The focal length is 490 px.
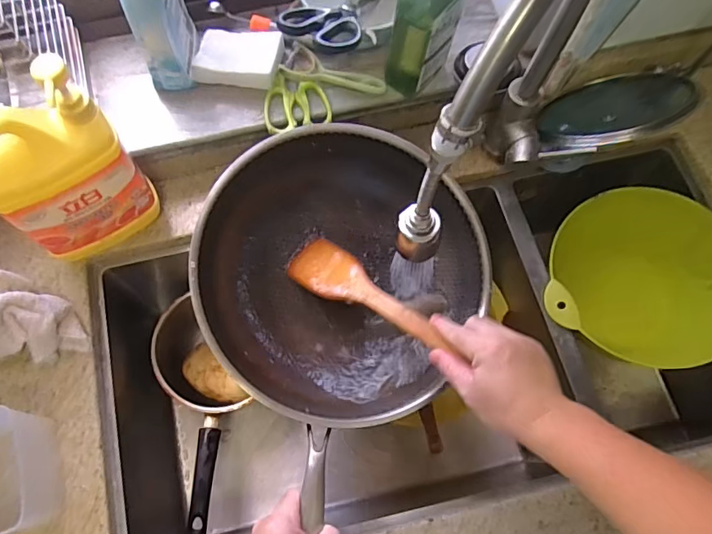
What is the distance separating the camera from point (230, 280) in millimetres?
549

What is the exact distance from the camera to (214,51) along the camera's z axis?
2.017ft

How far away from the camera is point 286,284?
59.7 centimetres

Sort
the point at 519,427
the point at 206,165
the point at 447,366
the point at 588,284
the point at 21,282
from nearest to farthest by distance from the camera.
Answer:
the point at 519,427, the point at 447,366, the point at 21,282, the point at 206,165, the point at 588,284

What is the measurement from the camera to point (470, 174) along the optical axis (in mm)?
688

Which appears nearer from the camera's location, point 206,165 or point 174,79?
point 174,79

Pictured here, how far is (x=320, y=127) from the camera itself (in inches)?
22.68

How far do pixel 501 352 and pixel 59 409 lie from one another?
0.49m

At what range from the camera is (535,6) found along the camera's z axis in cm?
34.0

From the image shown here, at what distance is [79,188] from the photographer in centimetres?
49.9

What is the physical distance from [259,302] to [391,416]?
0.664ft

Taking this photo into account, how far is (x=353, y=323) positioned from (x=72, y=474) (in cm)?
36.5

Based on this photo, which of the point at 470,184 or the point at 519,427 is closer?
the point at 519,427

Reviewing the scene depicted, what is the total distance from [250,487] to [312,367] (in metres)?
0.30

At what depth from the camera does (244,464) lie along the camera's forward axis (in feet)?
2.43

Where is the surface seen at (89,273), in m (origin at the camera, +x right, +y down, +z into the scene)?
(-0.349, 0.009, 0.617)

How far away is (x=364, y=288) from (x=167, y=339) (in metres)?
0.35

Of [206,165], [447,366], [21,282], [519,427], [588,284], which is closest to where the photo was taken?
[519,427]

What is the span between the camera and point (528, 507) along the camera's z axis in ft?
1.75

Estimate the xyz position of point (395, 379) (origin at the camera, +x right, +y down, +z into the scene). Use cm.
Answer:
(4.5, 13.2, 56.7)

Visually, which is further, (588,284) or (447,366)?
(588,284)

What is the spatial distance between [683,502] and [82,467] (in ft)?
1.84

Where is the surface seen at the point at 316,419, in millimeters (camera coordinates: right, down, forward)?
(-42, 160, 501)
